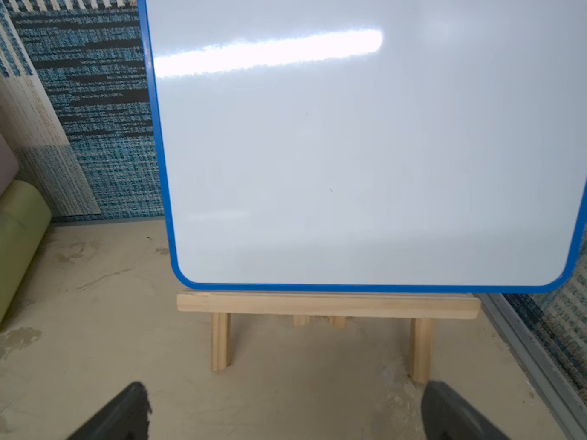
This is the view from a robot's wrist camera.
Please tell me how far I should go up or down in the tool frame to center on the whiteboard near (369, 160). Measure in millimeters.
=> 43 up
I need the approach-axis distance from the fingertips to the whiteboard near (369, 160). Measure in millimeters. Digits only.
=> 137
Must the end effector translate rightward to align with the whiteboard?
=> yes
